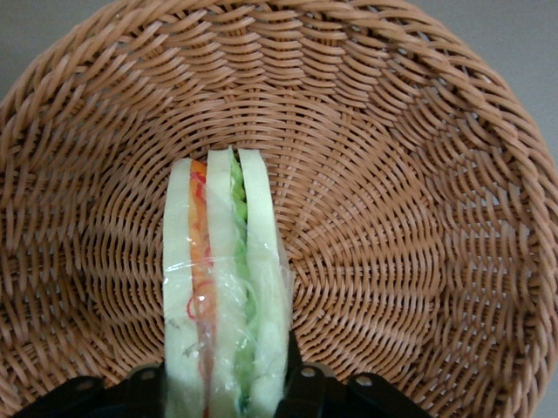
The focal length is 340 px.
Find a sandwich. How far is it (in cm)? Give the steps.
Position in the image: (224, 288)
Endpoints: (163, 282), (290, 282)
Apparent size = 290 - 163 = 127 px
Physical size: about 5.1 cm
Distance = focal length * physical size / apparent size = 340 * 5.1 / 127 = 13.7 cm
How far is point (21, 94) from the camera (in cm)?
14.5
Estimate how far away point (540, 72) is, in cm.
19.6
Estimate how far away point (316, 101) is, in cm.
18.5
